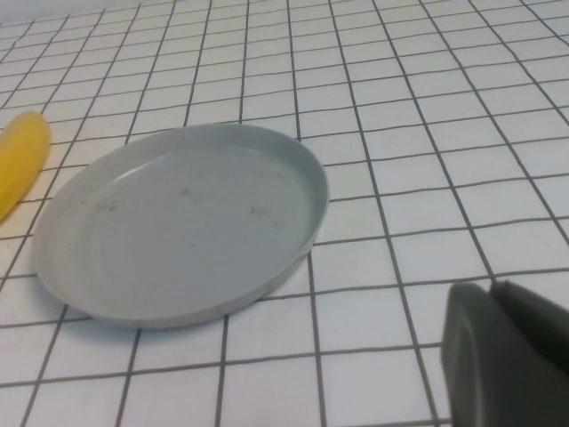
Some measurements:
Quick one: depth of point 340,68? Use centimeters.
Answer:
49.4 centimeters
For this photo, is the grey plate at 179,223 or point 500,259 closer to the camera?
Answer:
point 500,259
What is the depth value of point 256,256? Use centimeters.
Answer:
32.7 centimeters
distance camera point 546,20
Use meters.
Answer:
0.514 meters
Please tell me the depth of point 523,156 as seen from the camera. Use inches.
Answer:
14.5 inches
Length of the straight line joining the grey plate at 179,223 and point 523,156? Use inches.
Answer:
9.4 inches
